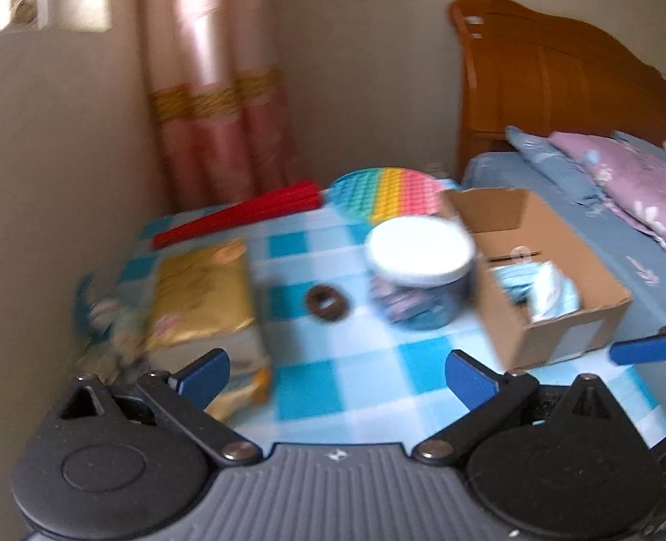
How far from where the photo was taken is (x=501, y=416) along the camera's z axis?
6.9cm

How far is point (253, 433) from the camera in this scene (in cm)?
23.4

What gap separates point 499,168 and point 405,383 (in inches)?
37.29

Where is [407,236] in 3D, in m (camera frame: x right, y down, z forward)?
(0.070, -0.033, 0.311)

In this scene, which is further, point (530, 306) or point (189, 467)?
point (530, 306)

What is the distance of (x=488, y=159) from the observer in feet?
3.358

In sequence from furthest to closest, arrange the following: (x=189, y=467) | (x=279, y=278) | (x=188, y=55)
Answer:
(x=188, y=55)
(x=279, y=278)
(x=189, y=467)

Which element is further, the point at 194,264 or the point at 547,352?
the point at 194,264

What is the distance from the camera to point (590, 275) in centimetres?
27.3

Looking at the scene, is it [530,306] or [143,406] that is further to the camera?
[530,306]

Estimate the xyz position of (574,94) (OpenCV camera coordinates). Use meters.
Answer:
(1.008, -0.746, 0.980)

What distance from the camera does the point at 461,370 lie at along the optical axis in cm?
12.0

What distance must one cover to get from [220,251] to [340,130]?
97.7 centimetres

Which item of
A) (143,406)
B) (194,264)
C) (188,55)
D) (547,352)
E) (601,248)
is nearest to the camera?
(143,406)

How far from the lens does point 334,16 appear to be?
35.52 inches

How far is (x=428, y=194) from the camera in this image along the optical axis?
0.530m

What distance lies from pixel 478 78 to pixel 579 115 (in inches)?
21.72

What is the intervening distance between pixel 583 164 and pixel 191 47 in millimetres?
1062

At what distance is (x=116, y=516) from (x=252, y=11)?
0.726 m

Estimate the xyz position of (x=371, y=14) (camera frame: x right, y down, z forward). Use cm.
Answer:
(13.0, -89.8, 91.1)

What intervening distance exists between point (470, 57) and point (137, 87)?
3.367ft

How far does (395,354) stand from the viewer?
0.290m

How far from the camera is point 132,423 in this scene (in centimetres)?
6.1
